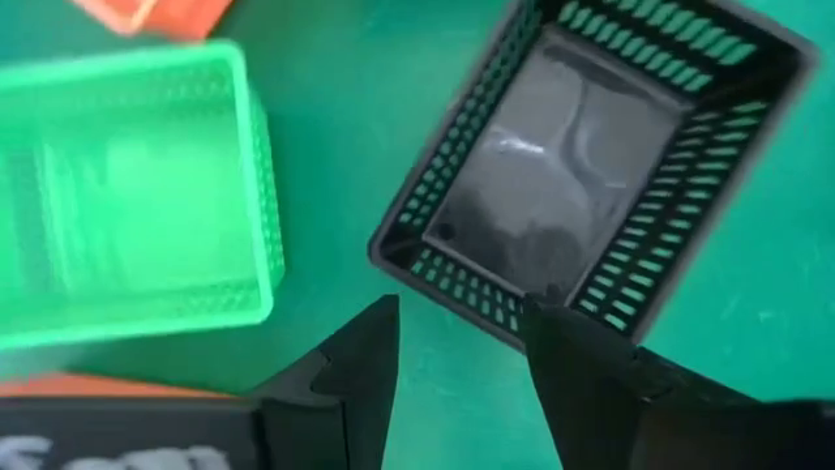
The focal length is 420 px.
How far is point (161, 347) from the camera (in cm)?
23.6
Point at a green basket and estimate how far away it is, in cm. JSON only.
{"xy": [140, 236], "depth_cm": 23.0}
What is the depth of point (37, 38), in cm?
23.4
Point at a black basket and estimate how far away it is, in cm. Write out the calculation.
Pixel: (714, 65)
Edge pixels: (471, 79), (708, 225)
Apparent span = √((708 - 471)² + (225 - 79)²) = 278 px
True span ≈ 10.8 cm
Distance = focal length × true span / apparent span = 420 × 10.8 / 278 = 16.3 cm
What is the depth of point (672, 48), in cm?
18.2
